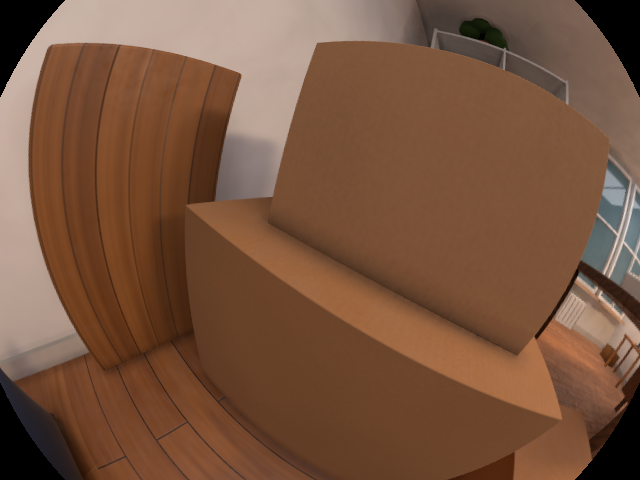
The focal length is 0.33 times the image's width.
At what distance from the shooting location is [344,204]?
253mm

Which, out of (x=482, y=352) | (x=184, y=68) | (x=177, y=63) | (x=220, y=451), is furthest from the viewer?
(x=220, y=451)

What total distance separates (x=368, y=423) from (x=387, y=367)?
0.116 m

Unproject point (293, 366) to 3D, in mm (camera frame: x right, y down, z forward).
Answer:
(-33, 159, 232)

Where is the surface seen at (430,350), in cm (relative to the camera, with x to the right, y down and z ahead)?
(10.2, 10.2, 15.8)

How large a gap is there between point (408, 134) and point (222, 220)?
27.3cm

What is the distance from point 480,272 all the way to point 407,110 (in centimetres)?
19.3

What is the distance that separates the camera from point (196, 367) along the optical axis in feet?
1.702

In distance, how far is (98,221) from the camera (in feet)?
0.881

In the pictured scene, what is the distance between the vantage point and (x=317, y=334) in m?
0.197

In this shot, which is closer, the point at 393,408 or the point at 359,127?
the point at 393,408

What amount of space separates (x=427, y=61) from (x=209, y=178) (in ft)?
1.747

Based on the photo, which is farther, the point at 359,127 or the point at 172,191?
the point at 172,191

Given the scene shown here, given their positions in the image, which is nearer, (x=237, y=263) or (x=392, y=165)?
(x=392, y=165)

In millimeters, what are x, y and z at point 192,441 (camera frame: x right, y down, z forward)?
(-336, 532, 297)

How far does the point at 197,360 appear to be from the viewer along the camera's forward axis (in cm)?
54.4

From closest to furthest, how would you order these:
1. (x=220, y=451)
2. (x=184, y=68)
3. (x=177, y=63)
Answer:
(x=177, y=63)
(x=184, y=68)
(x=220, y=451)

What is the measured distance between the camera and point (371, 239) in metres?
0.243

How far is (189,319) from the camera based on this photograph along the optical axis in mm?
610

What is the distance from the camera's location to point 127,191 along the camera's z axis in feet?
1.022

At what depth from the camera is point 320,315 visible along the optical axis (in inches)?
7.45

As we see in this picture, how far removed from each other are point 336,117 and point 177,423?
30.72 inches

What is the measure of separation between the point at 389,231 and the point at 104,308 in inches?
26.30
